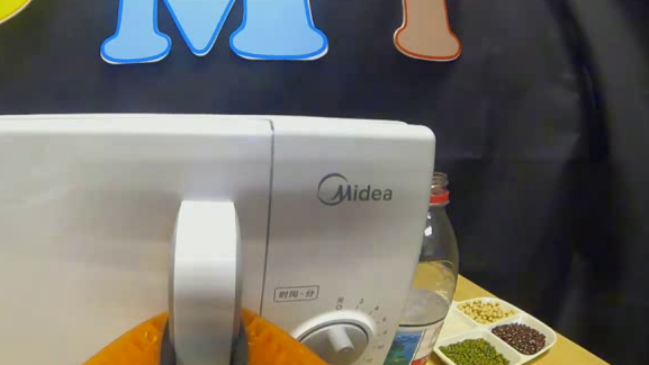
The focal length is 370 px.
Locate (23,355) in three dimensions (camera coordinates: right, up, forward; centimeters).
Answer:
(-13.0, -9.9, 11.1)

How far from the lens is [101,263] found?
11.5 cm

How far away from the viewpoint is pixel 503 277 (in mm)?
655

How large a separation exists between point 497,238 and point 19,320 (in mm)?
709

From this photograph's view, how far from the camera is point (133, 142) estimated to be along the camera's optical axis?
110 mm

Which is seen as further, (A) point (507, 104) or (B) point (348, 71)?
(A) point (507, 104)

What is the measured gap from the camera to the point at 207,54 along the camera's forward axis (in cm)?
46.7

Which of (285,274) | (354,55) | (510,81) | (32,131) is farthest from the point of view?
(510,81)

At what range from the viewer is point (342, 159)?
13.4cm

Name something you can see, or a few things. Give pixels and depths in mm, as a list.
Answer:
- white microwave [36,245]: 105 mm
- plastic bottle [430,290]: 210 mm

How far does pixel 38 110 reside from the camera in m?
0.415

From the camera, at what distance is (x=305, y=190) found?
13.2 centimetres

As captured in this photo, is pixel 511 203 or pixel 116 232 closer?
pixel 116 232

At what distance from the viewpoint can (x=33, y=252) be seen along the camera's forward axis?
105 mm

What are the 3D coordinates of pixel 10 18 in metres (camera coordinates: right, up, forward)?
(-0.472, 0.310, 0.369)

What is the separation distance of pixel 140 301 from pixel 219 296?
0.045m

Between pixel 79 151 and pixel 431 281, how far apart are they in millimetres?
200

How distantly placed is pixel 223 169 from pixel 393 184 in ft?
0.214
